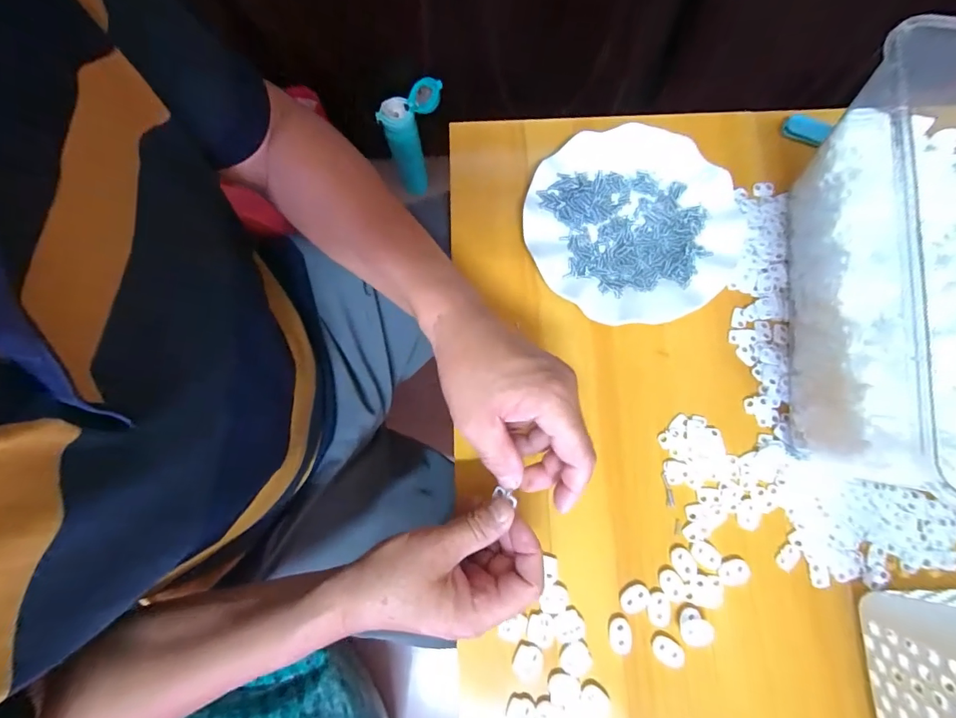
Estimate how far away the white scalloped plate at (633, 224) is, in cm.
38.9
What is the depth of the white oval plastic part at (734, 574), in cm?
33.1
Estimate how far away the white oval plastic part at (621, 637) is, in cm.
32.2
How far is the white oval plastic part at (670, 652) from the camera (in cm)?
32.0
